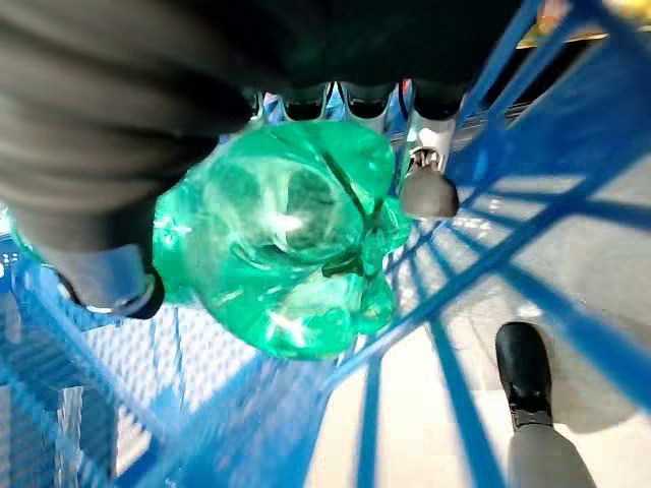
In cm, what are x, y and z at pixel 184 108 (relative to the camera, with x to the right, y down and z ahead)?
(-2.3, -2.7, 5.8)

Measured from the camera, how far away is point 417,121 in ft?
0.37

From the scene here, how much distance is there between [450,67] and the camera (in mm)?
76

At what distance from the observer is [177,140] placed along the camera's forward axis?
6.5 cm

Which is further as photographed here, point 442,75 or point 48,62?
point 442,75

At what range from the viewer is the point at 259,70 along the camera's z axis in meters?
0.06

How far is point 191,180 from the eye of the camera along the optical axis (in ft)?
0.37

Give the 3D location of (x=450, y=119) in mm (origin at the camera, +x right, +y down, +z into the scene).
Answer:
(48, -48, 111)

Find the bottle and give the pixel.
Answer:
[285,239]

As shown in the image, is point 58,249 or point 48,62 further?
point 58,249

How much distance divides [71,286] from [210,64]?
0.07 meters

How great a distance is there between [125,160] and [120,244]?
0.02m

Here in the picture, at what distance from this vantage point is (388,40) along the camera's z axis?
6.4cm

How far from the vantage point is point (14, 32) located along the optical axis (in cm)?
4.4

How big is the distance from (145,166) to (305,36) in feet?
0.13

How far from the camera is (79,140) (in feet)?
0.18

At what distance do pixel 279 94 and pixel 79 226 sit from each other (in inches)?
2.01
